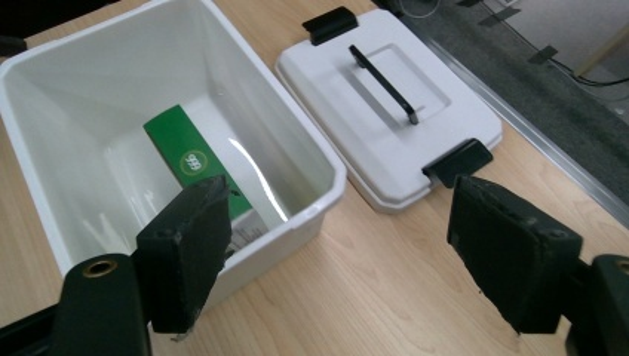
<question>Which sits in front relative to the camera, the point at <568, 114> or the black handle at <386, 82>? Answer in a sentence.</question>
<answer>Of the black handle at <386, 82> and the point at <568, 114>, the one nearer the lens is the black handle at <386, 82>.</answer>
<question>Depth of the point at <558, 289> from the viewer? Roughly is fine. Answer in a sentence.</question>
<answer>As far as I can tell, the point at <558, 289> is 7 cm from the camera.</answer>
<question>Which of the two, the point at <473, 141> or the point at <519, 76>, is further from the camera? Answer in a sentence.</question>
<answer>Between the point at <473, 141> and the point at <519, 76>, the more distant from the lens is the point at <519, 76>.</answer>
